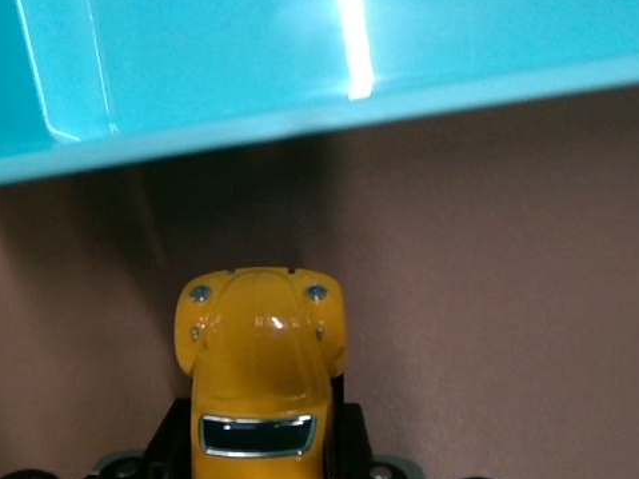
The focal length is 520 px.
what's the real distance the point at (406, 467) to the point at (286, 396)
Measure in millimetres. Roughly is fine. Digits only.
47
How far into the scene is the point at (410, 348), counting from the camera? Measure in millimetres. Roughly is fine. Digits only.
197
At which pixel can you see the yellow beetle car, and how far away, in millimetres?
(262, 370), 132 millimeters
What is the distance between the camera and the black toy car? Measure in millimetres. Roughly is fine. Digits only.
Not in the image.
